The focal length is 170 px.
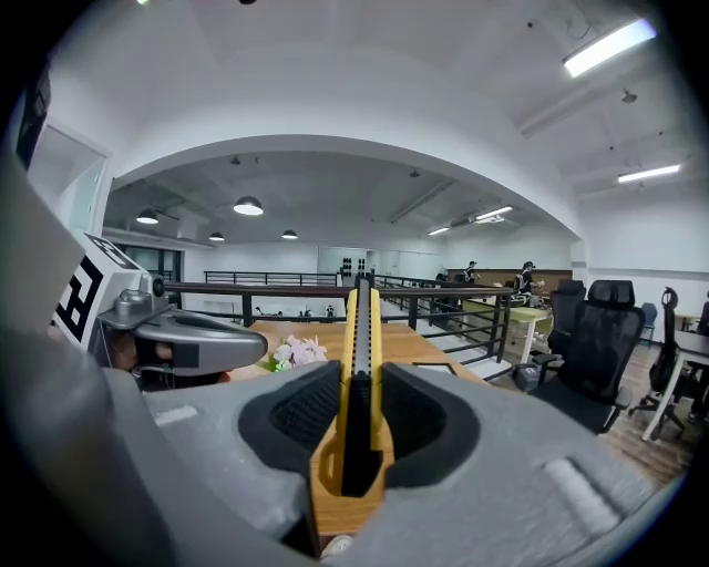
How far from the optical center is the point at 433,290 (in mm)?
1343

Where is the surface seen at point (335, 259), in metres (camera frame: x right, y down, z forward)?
(-0.926, -0.825, 6.652)

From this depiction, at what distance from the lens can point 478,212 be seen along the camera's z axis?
4685 mm

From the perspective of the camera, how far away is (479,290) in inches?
56.68

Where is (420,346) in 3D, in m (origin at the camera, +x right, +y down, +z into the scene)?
(0.317, 0.337, 0.796)

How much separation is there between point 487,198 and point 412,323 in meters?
5.040

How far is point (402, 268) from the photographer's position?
641.2 centimetres

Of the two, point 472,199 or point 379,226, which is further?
point 379,226

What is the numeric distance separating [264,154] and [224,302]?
213.68 inches

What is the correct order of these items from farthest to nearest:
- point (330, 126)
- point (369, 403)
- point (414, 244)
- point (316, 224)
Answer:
point (414, 244) > point (316, 224) > point (330, 126) > point (369, 403)

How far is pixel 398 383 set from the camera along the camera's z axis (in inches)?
3.34

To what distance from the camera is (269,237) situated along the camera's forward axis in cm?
585.8

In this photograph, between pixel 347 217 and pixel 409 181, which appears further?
pixel 347 217

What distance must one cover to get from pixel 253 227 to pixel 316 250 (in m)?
2.641

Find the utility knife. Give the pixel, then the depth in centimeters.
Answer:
(360, 333), 11.8 centimeters

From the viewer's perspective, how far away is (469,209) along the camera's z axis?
487.5cm

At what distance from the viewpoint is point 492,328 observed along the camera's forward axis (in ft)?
5.041

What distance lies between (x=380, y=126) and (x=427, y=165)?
563 millimetres
